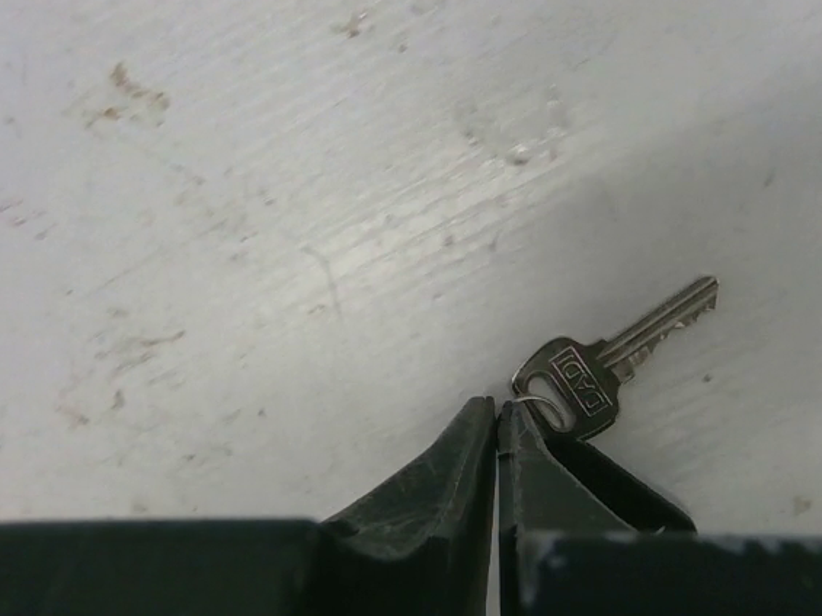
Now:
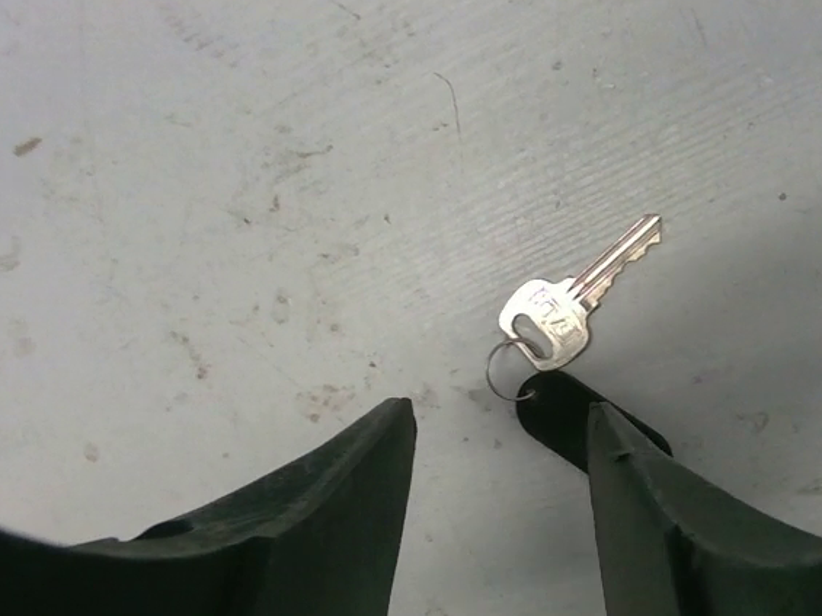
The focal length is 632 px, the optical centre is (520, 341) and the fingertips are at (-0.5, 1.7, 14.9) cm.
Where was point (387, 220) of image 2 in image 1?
[263, 415]
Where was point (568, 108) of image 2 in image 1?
[465, 288]
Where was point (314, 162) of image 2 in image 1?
[163, 350]
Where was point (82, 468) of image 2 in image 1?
out of view
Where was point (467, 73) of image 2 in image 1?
[343, 248]
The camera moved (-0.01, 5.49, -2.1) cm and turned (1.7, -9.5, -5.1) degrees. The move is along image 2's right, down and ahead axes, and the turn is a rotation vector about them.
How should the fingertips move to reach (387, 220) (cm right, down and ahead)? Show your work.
In image 1: (263, 415)
Lens distortion: small
Without the rotation = (263, 415) rotated by (-1.7, 9.5, 5.1) degrees = (372, 412)
Disparity in y = 412 - 220 = 192 px
Pixels from centre = 412 - 341 = 71 px
Depth = (focal length × move down - pixels from centre × move ahead) / disparity = (632 × 5.49 - 71 × (-2.1)) / 192 = (3469.68 - (-149.1)) / 192 = 3618.78 / 192 = 18.8 cm
Right of the camera = (x - centre x) × depth / focal length = (387 - 520) × 18.8 / 632 = -4.0 cm
Down from the camera = (y - centre y) × depth / focal length = (220 - 341) × 18.8 / 632 = -3.6 cm
From the fingertips = (right, down, depth) - fingertips = (-4.0, -3.6, 18.8) - (-0.5, 1.7, 14.9) = (-3.5, -5.3, 3.9) cm
Between the fingers? no
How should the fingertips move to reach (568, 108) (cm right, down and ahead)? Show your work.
In image 1: (465, 288)
Lens distortion: small
Without the rotation = (465, 288) rotated by (-1.7, 9.5, 5.1) degrees = (574, 307)
Disparity in y = 307 - 108 = 199 px
Pixels from centre = 307 - 341 = -34 px
Depth = (focal length × move down - pixels from centre × move ahead) / disparity = (632 × 5.49 - (-34) × (-2.1)) / 199 = (3469.68 - 71.4) / 199 = 3398.28 / 199 = 17.1 cm
Right of the camera = (x - centre x) × depth / focal length = (568 - 520) × 17.1 / 632 = 1.3 cm
Down from the camera = (y - centre y) × depth / focal length = (108 - 341) × 17.1 / 632 = -6.3 cm
From the fingertips = (right, down, depth) - fingertips = (1.3, -6.3, 17.1) - (-0.5, 1.7, 14.9) = (1.8, -8.0, 2.2) cm
Between the fingers? no
